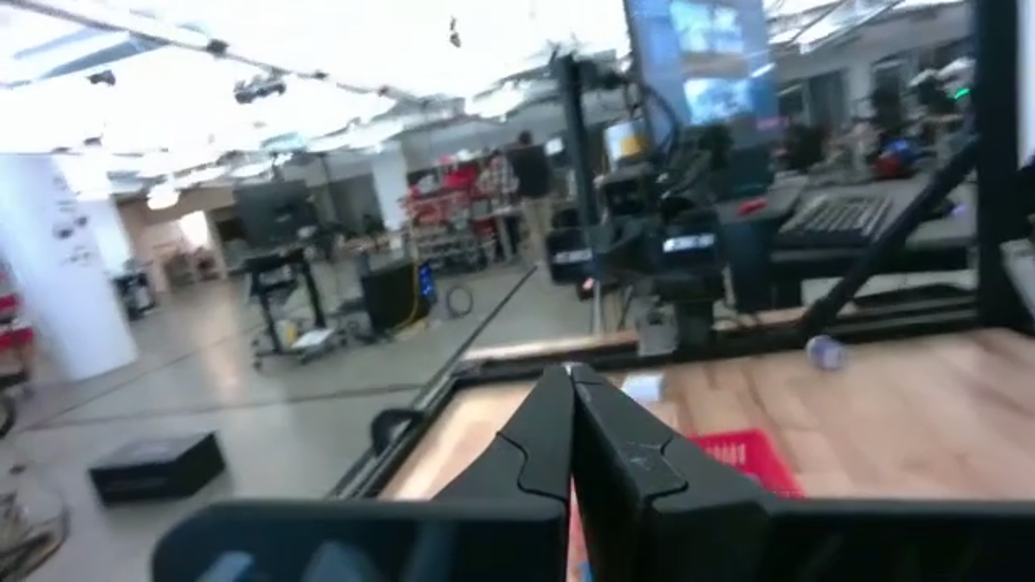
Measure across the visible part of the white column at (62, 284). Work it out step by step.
Actual size ≈ 185.6 cm
Edge pixels: (14, 156), (96, 373)
Apparent size = √((96 − 14)² + (373 − 156)²) = 232 px
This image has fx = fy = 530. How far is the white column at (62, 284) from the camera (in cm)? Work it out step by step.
Depth = focal length × actual size / apparent size = 530 × 185.6 / 232 = 424.0 cm
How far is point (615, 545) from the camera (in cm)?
7.3
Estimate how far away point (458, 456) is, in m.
0.610
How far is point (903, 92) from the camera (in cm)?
432.3
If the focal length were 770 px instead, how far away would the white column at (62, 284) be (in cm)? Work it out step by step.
Depth = focal length × actual size / apparent size = 770 × 185.6 / 232 = 616.0 cm
